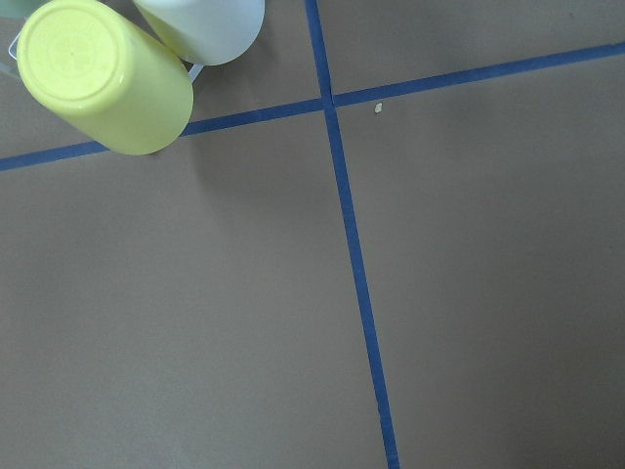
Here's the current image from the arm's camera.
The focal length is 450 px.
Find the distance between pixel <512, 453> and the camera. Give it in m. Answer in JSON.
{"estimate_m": 0.381}

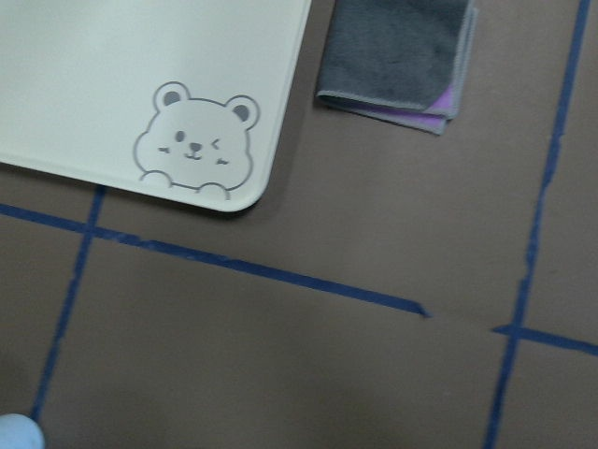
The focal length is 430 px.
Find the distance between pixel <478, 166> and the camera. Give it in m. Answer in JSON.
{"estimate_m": 0.389}

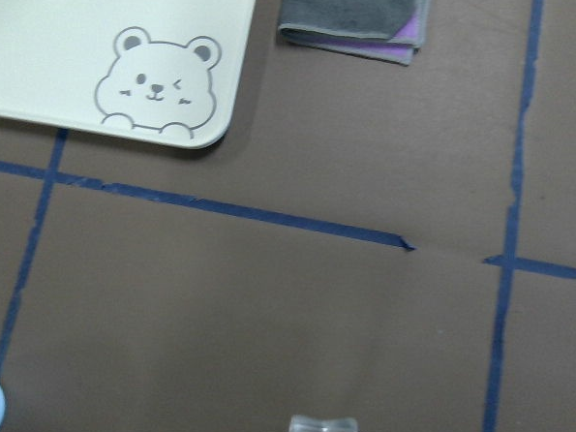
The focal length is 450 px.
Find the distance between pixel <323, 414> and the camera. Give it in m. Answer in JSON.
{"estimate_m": 0.348}

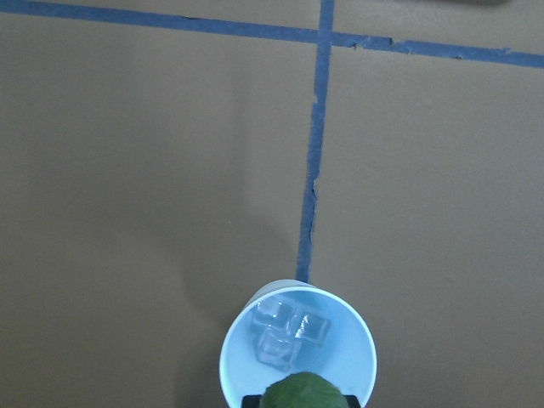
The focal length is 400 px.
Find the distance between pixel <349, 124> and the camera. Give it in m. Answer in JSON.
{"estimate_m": 0.280}

